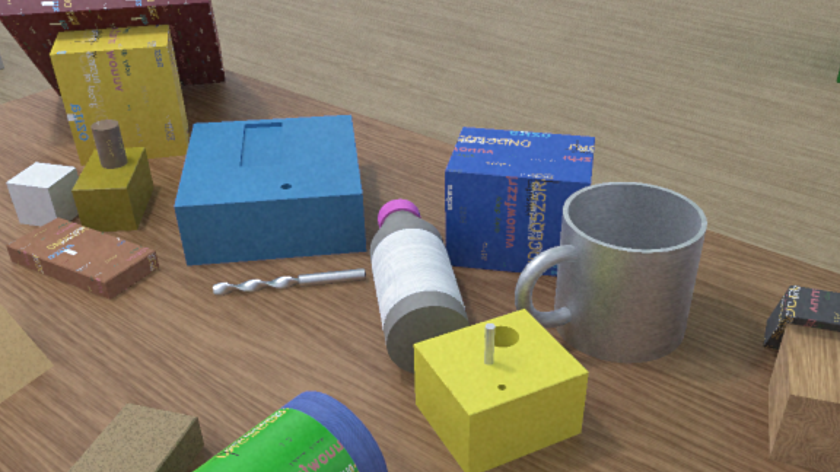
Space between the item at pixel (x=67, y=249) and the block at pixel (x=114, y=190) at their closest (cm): 0.8
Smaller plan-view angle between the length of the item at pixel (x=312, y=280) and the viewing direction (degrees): 82
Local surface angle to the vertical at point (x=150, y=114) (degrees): 0
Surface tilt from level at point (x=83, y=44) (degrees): 0
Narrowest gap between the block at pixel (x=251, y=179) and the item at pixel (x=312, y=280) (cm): 3.1
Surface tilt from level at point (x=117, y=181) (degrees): 1
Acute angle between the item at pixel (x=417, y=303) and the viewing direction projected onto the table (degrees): 7
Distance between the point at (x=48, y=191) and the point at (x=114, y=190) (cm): 4.9
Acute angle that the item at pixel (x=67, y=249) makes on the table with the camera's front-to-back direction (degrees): 59
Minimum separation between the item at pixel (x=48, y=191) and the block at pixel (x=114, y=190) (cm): 0.7
